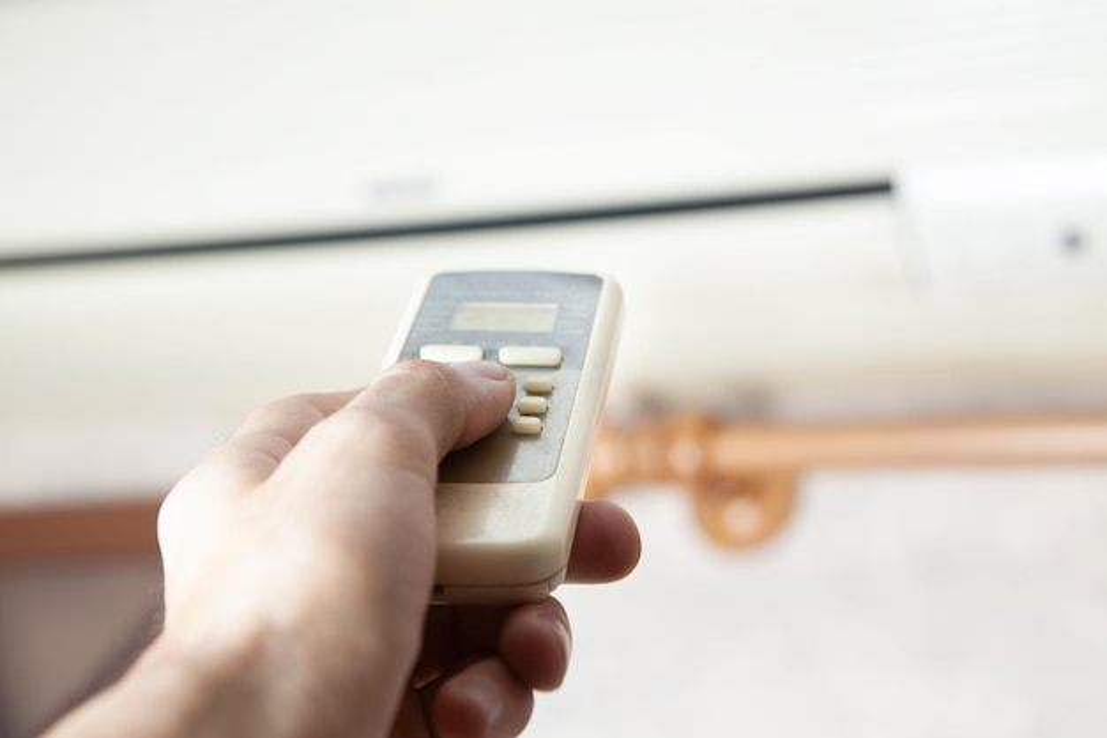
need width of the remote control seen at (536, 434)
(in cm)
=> About 6.5 centimeters.
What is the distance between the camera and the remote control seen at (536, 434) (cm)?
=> About 58.7 centimeters.
